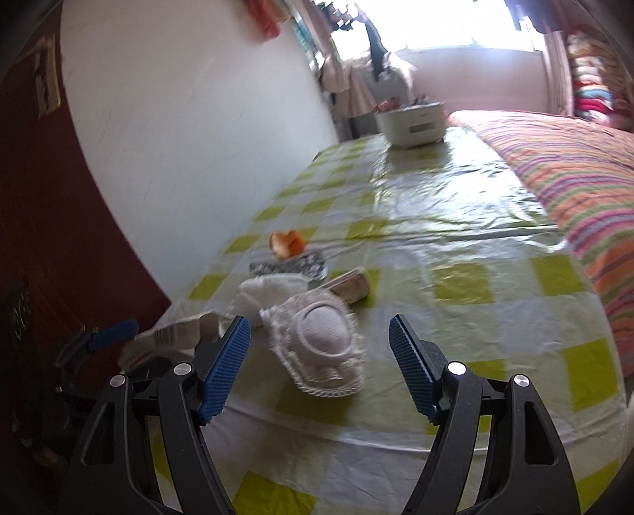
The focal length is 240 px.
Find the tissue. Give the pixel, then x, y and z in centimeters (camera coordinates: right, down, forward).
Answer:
(265, 293), at (-5.2, 3.3, 23.4)

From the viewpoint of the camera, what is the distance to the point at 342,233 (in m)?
0.338

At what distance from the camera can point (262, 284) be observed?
240mm

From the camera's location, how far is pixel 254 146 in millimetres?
801

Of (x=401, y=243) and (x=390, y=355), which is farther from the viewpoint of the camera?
(x=401, y=243)

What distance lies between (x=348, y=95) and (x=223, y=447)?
6.114 feet

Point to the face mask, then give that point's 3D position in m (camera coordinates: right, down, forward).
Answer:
(320, 337), at (0.002, 0.051, 0.155)

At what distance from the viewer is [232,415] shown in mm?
160

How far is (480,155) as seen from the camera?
429 millimetres

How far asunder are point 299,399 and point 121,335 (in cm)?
17.6

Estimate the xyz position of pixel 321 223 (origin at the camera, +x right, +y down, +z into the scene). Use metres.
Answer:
(0.006, -0.058, 0.385)

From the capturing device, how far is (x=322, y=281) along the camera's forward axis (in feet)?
0.866

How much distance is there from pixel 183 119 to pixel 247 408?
0.702 meters

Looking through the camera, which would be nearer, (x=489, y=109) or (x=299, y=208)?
(x=299, y=208)

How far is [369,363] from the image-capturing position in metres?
0.169

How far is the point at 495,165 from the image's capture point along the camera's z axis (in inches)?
14.41

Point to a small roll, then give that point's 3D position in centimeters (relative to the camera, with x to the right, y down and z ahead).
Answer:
(352, 283), at (3.0, 2.1, 21.1)

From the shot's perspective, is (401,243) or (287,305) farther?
(401,243)

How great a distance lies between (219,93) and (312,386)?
86.4 cm

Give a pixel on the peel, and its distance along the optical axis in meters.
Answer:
(287,244), 0.303 meters

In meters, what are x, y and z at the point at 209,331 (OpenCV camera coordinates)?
(-0.084, 0.055, 0.169)
